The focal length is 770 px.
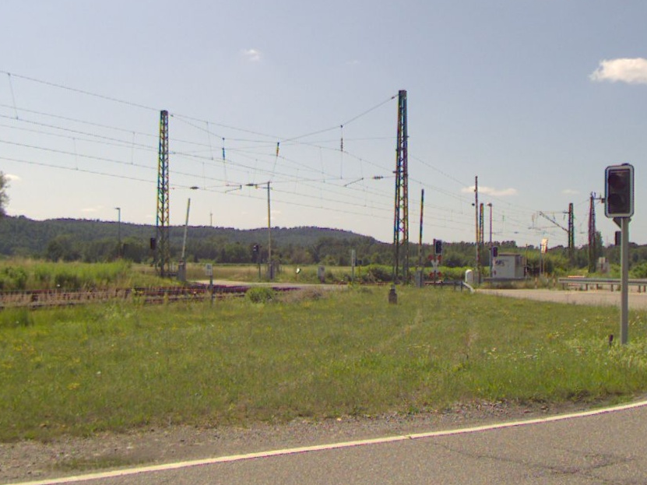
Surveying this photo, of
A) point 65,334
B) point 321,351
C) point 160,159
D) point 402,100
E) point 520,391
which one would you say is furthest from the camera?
point 160,159

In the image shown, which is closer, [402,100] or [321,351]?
[321,351]

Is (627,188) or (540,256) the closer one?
(627,188)

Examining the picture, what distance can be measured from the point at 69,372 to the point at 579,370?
632 centimetres

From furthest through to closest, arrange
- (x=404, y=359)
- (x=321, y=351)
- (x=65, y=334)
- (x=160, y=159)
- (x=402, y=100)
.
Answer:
(x=160, y=159)
(x=402, y=100)
(x=65, y=334)
(x=321, y=351)
(x=404, y=359)

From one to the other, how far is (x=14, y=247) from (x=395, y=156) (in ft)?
79.3

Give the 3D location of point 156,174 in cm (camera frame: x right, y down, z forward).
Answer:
(-1138, -440, 5166)

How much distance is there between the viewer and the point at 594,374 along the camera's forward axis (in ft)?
31.3

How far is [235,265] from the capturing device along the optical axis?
72153mm

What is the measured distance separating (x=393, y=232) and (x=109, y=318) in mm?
24978

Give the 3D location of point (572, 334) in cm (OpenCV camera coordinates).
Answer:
(407, 144, 1264)

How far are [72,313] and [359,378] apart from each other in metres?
15.0

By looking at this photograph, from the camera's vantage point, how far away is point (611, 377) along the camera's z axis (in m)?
9.46

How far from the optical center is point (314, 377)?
925 centimetres

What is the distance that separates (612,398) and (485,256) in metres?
46.5

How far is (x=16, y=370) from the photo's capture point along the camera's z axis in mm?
9406

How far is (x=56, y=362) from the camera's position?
10.8m

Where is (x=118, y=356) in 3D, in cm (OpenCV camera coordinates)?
(-306, 165, 1138)

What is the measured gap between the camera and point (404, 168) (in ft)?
144

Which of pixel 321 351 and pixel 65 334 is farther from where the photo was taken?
pixel 65 334

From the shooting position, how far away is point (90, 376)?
9.10 m

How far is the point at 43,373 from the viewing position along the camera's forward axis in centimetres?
954

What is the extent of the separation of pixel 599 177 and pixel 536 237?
43132mm
